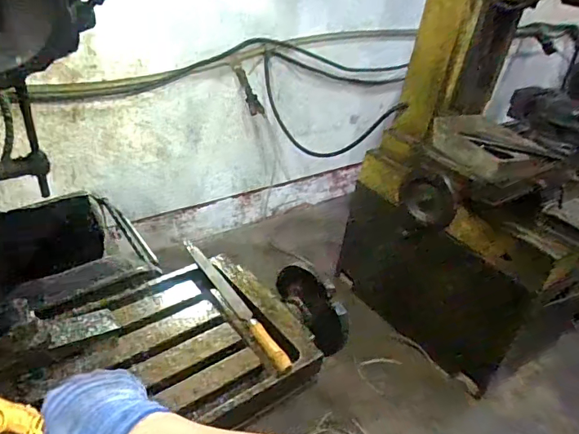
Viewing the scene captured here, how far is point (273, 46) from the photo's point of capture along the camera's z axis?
189.7 cm

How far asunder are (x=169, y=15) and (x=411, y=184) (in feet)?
3.326

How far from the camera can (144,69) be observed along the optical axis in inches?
64.20

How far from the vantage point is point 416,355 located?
1912mm

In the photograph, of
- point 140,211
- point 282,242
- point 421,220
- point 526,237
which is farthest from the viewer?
point 282,242

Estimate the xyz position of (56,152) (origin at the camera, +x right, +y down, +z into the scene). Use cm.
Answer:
(-80.4, -22.2, 161.4)

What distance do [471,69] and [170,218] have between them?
1290 mm

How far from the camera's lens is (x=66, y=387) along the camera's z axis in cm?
41.3

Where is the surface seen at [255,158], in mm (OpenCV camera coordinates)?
(-157, -265, 2162)

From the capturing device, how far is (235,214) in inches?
89.77

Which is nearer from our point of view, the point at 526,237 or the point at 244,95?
the point at 526,237

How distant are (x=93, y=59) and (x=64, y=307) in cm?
114.1

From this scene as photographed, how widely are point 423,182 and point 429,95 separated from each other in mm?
537

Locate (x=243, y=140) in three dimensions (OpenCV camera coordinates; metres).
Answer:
(-0.201, -0.332, 2.075)

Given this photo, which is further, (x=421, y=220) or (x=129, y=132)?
(x=129, y=132)

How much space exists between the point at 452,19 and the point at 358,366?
3.821ft

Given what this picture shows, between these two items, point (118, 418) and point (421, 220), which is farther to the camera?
point (421, 220)

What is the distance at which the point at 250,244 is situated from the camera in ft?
7.619

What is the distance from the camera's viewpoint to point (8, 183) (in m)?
1.572

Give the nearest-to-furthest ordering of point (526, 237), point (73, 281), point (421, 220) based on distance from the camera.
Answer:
point (73, 281), point (421, 220), point (526, 237)

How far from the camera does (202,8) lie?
1.692 m

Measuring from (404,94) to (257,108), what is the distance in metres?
0.548

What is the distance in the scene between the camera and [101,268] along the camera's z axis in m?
0.655
